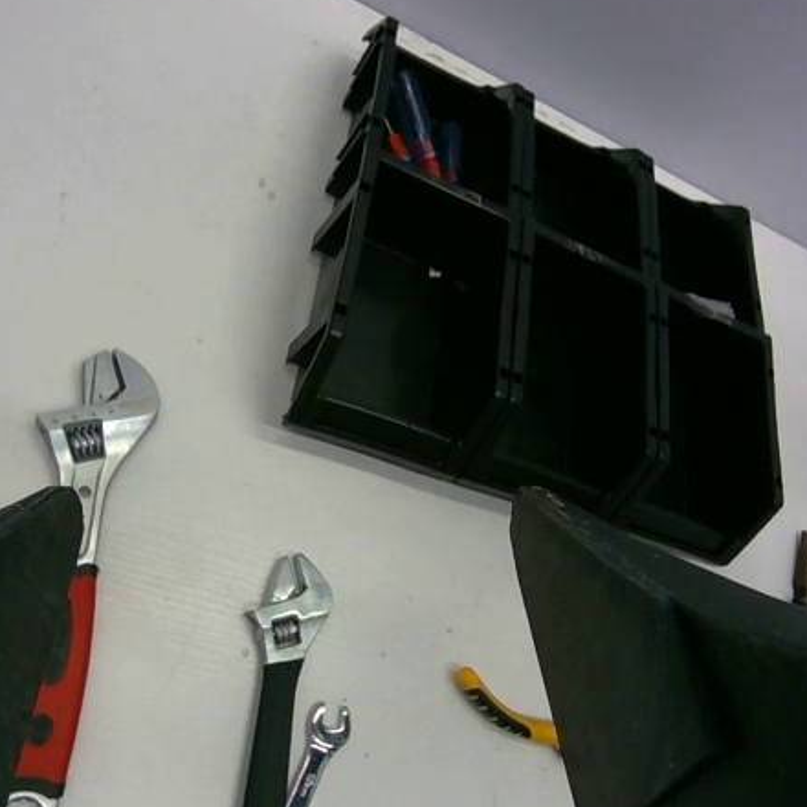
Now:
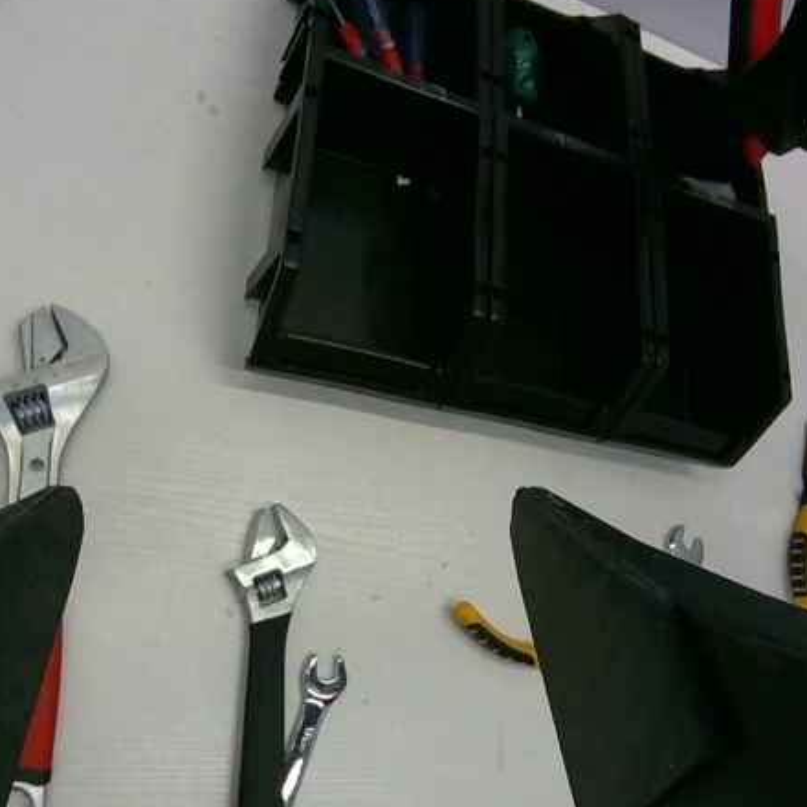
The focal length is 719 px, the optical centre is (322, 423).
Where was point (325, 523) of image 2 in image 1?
[342, 578]
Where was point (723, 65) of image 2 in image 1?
[726, 201]
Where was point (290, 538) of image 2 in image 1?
[309, 587]
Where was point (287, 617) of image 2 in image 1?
[299, 662]
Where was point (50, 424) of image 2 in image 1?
[101, 456]
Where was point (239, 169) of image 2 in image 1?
[289, 249]
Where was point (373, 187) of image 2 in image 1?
[405, 277]
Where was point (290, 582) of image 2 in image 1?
[305, 629]
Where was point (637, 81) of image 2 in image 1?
[649, 207]
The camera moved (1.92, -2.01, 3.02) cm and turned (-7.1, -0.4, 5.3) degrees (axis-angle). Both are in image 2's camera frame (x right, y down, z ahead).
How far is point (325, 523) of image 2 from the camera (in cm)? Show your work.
Same point in image 1: (342, 578)
Lens distortion: small
With the camera's turn undone = (342, 578) rotated by (7.1, 0.4, -5.3) degrees = (357, 484)
Parallax in y = 484 − 523 = -39 px
Pixels from centre = 484 − 423 = 61 px
Depth = (focal length × move down − pixels from centre × move ahead) ÷ parallax = (719 × (-2.01) − 61 × 3.02) ÷ (-39) = (-1445.19 − 184.22) ÷ (-39) = -1629.41 ÷ (-39) = 41.8 cm
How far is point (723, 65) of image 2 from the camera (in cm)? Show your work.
Same point in image 1: (726, 201)
Lens distortion: small
With the camera's turn undone = (726, 201) rotated by (7.1, 0.4, -5.3) degrees = (726, 58)
Parallax in y = 58 − 65 = -7 px, too small to triangulate
Depth ≈ 68.1 cm
